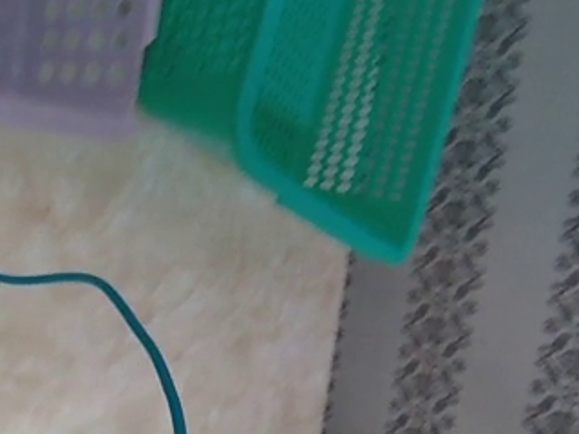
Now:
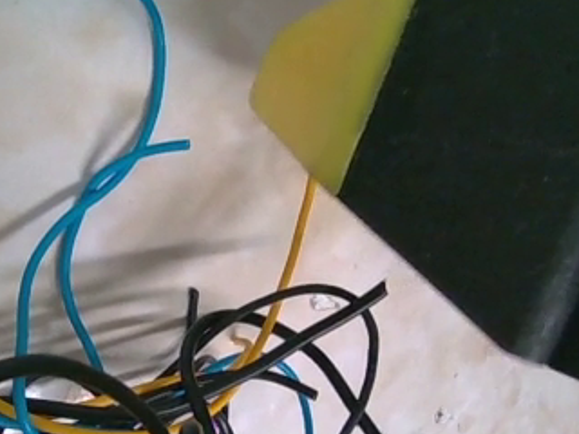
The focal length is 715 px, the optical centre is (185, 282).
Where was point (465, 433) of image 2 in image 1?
out of view
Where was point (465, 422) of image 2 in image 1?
out of view
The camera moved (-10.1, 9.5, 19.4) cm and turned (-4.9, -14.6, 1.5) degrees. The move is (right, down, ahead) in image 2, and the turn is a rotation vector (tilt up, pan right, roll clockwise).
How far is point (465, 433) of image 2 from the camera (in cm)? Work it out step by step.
Same point in image 1: out of view, so can't triangulate
Depth by eye ≈ 24.7 cm
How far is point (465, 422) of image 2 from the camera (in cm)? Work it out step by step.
Same point in image 1: out of view, so can't triangulate
Depth by eye ≈ 24.5 cm
